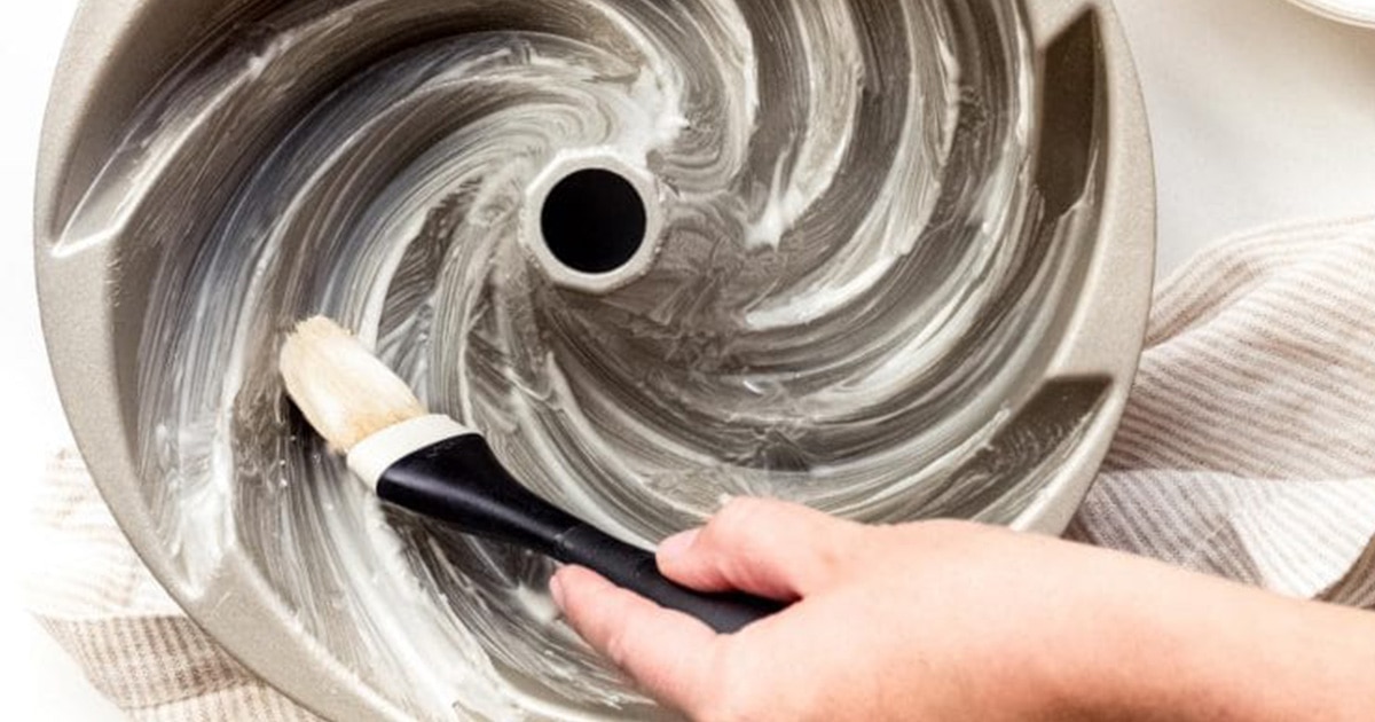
(1) Camera-to-pan center tube @ x=592, y=221 range?
Solution: roughly 0.578 m
(2) How far is the black brush handle @ x=544, y=528 from me, looking through this camera?
Solution: roughly 0.503 m
(3) Need to know if the surface at x=152, y=520 is further from the camera than the surface at x=456, y=45.
Solution: no
(4) If you measured straight from the white brush bristle @ x=343, y=385 to the pan center tube @ x=592, y=221 with a ruler, what would you get?
Solution: roughly 0.086 m
(5) Give an estimate of the distance between the surface at x=152, y=520 and the black brush handle @ x=544, y=528.
Solution: roughly 0.085 m
